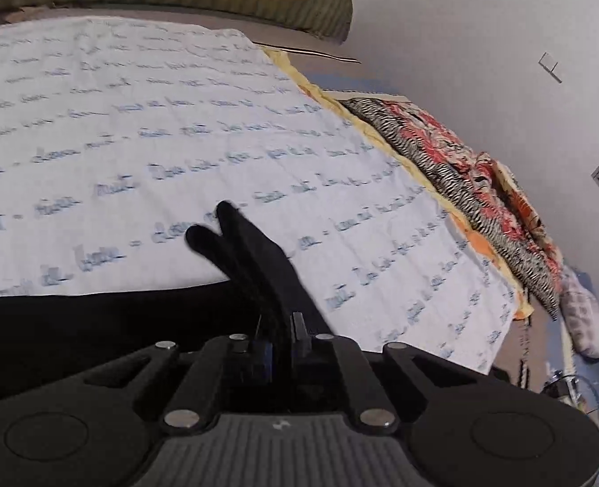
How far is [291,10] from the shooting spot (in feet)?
4.336

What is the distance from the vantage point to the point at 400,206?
1.760ft

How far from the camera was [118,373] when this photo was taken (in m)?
0.071

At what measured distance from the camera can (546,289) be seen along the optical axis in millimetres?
744

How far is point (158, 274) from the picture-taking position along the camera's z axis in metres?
0.244

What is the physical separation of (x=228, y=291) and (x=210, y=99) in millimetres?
331

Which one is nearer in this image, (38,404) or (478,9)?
(38,404)

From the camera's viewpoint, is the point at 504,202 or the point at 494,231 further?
the point at 504,202

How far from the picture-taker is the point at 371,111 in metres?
0.889

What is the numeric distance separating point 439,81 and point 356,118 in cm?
130.4

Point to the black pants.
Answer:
[60, 336]

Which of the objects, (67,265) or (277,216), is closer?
(67,265)

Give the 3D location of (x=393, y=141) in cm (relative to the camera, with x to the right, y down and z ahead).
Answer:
(25.9, -27.7, 86.0)

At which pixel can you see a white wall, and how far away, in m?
(483,33), 1.383 m

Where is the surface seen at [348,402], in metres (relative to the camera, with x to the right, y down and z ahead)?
(0.011, 0.034, 0.065)

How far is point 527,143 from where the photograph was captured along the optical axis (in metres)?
1.472

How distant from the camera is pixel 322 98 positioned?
2.413ft

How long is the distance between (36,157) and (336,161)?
42.2 cm

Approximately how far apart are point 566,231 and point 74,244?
6.930 feet
